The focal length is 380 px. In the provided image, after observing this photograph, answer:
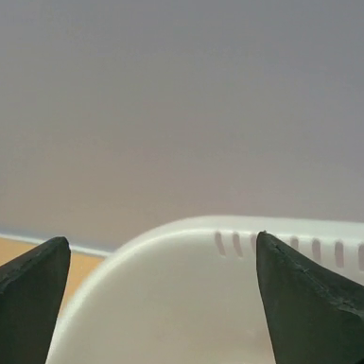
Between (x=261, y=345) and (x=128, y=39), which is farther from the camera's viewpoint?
(x=261, y=345)

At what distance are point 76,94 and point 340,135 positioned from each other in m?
0.185

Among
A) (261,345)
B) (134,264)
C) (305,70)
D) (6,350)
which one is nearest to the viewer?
(6,350)

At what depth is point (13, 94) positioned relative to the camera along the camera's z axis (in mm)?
314

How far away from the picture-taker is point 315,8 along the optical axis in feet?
0.564

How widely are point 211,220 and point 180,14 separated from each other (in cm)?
12.2

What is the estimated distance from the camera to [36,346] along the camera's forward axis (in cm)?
11.3

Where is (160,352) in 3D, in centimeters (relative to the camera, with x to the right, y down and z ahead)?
(-1.6, 12.6, 27.1)

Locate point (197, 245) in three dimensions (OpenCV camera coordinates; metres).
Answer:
(0.010, 0.040, 0.237)

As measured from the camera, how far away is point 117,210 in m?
0.383

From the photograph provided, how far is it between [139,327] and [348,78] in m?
0.200

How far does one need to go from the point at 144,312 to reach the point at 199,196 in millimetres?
104

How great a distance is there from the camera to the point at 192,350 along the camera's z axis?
286mm

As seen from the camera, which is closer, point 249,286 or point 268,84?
point 268,84

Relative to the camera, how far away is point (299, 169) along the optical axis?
0.798 ft

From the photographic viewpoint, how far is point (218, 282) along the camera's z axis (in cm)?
25.1

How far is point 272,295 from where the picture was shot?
12.5 cm
